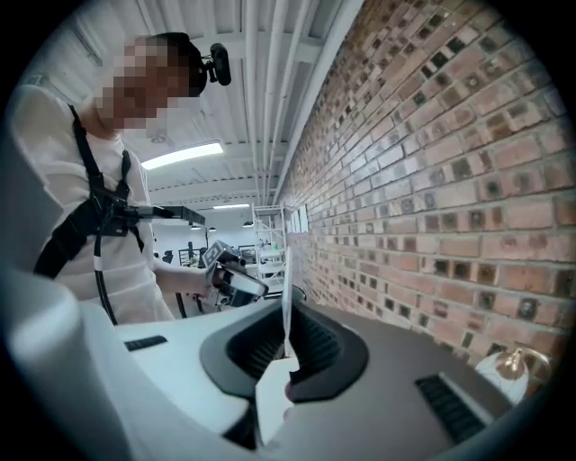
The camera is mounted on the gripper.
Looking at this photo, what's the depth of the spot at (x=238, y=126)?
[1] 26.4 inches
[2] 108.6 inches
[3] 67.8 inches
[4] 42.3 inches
[3]
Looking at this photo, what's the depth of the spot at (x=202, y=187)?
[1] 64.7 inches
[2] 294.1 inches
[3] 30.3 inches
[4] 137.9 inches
[4]
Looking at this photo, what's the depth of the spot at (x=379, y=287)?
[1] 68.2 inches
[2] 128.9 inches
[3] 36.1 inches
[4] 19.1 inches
[4]
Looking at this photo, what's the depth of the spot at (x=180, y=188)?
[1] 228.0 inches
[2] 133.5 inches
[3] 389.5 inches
[2]
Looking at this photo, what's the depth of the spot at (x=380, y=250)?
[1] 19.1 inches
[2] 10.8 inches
[1]
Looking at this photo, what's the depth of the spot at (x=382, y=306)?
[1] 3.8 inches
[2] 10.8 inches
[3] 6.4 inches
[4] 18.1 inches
[4]
